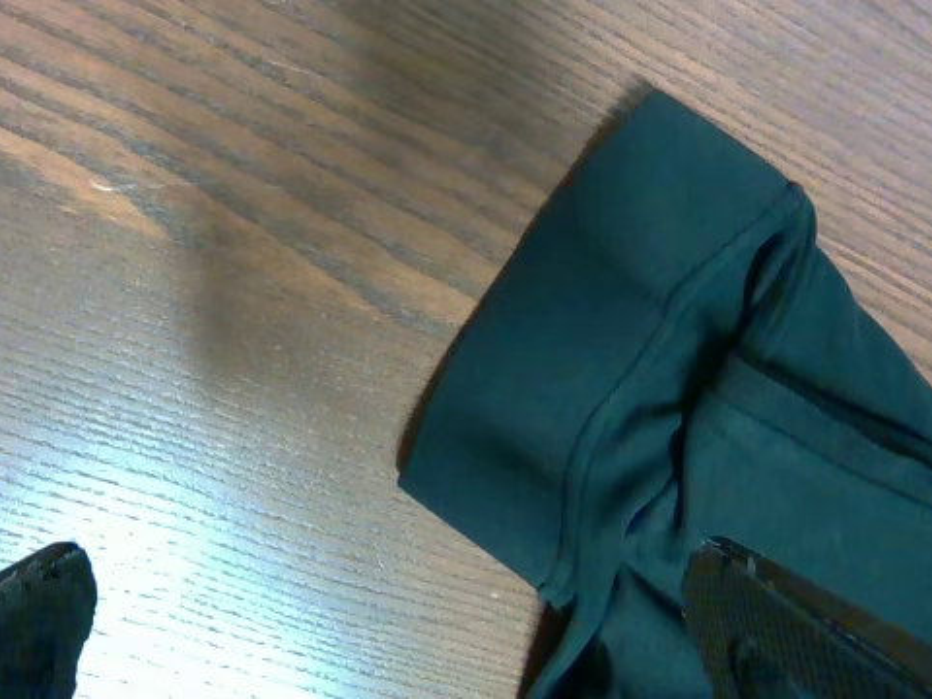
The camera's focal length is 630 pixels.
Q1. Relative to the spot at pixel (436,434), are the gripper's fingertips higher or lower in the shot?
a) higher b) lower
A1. b

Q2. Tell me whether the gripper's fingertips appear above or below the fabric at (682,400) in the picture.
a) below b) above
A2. a

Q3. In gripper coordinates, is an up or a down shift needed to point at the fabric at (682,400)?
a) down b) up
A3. a

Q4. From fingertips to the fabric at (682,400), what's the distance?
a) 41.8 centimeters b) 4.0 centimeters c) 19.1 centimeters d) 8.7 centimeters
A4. c

